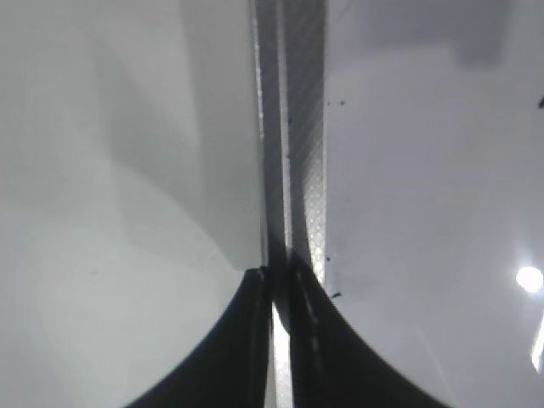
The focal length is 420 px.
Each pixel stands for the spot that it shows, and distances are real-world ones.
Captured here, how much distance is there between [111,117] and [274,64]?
4.7cm

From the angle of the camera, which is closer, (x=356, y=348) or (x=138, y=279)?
(x=356, y=348)

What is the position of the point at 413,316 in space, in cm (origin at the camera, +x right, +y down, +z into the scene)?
(5.1, 4.6, 15.3)

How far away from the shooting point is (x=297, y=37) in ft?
0.348

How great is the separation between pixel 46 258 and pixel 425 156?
121 millimetres

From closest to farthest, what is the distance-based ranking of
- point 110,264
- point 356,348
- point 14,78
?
1. point 356,348
2. point 14,78
3. point 110,264

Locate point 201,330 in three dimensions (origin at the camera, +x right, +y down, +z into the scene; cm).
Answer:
(-2.5, 5.0, 14.9)

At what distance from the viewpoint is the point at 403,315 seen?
6.00 inches

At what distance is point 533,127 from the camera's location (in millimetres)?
126

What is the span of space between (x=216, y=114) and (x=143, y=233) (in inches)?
1.77

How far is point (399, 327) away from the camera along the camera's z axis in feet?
0.509

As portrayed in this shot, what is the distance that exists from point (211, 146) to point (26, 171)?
2.05 inches

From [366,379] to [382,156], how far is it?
71 millimetres

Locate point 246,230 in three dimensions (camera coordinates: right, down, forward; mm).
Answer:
(-8, 13, 133)

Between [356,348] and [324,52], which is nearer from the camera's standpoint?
[356,348]

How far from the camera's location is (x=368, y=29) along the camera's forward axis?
107 mm

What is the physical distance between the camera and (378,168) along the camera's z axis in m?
0.126

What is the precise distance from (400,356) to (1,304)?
14.2 cm

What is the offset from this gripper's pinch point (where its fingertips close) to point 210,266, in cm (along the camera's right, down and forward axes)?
(-2.3, -1.0, 1.8)

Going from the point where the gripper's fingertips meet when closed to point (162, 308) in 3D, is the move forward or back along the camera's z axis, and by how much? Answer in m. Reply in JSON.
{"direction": "forward", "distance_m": 0.024}

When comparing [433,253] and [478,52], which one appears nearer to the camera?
[478,52]

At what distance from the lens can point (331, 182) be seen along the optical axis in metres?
0.126

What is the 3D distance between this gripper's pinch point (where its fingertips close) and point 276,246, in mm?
20

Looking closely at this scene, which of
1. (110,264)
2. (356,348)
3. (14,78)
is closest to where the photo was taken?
(356,348)

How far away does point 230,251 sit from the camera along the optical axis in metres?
0.136

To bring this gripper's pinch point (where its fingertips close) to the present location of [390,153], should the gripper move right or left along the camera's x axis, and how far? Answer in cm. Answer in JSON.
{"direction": "right", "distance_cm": 3.2}

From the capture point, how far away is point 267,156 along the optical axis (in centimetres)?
12.0
